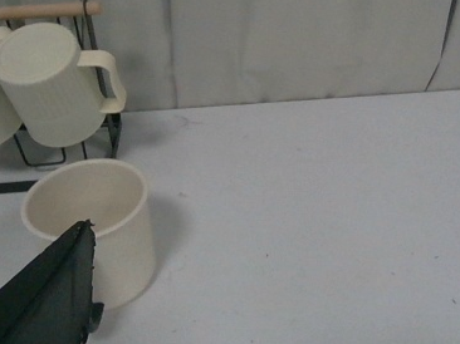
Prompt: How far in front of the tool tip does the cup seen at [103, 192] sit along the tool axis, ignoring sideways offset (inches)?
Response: 9.9 in

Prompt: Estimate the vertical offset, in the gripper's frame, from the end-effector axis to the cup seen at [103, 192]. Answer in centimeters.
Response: down by 19.8 cm

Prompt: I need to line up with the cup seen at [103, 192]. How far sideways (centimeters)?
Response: left by 12.0 cm

